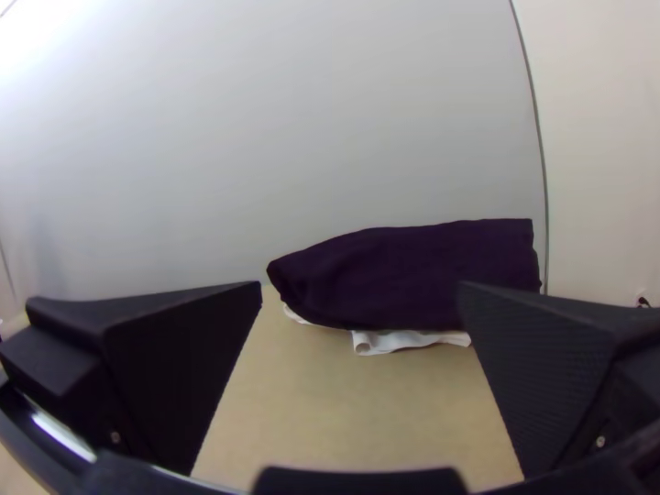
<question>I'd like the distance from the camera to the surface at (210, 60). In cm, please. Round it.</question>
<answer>roughly 58 centimetres</answer>
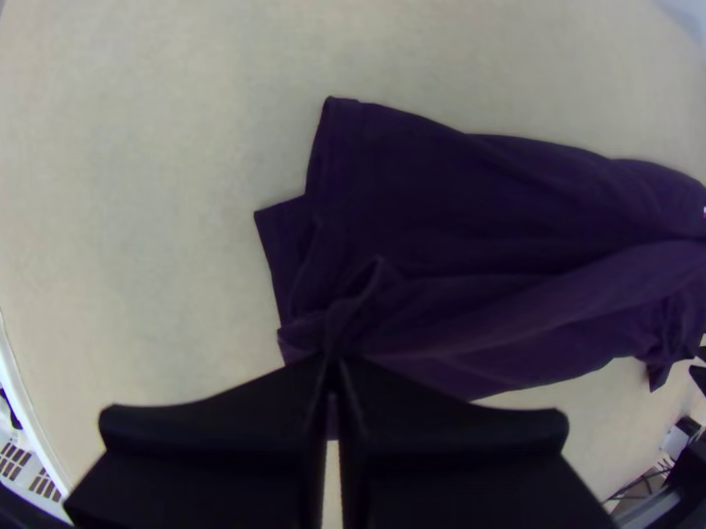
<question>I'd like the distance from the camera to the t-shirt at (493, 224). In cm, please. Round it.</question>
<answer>roughly 20 centimetres</answer>
